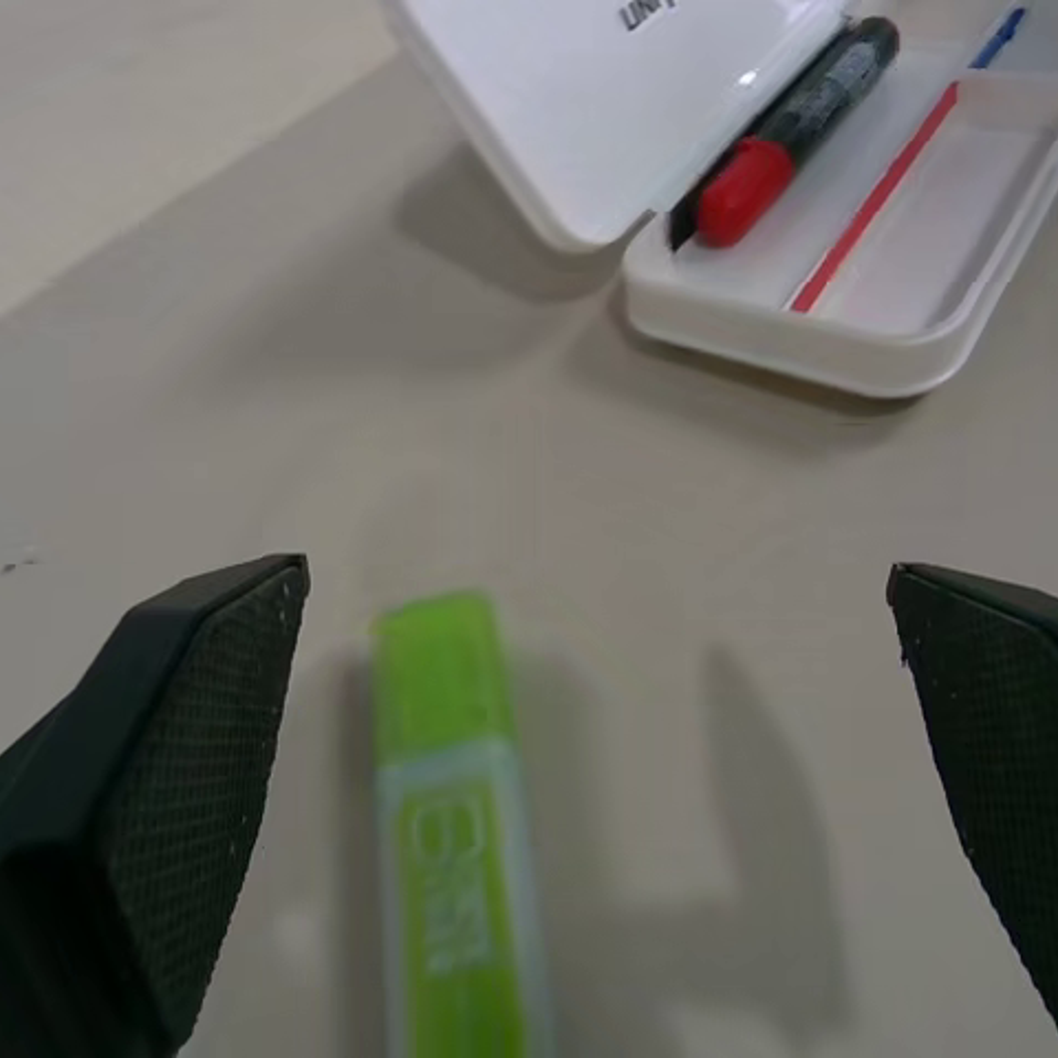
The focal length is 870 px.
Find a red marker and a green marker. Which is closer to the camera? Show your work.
Red marker: at (840, 78), depth ≈ 25.5 cm
Green marker: at (468, 997), depth ≈ 12.5 cm
Comparison: 12.5 < 25.5
Answer: green marker
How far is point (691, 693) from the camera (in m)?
0.17
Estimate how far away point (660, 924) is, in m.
0.14
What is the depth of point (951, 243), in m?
0.23
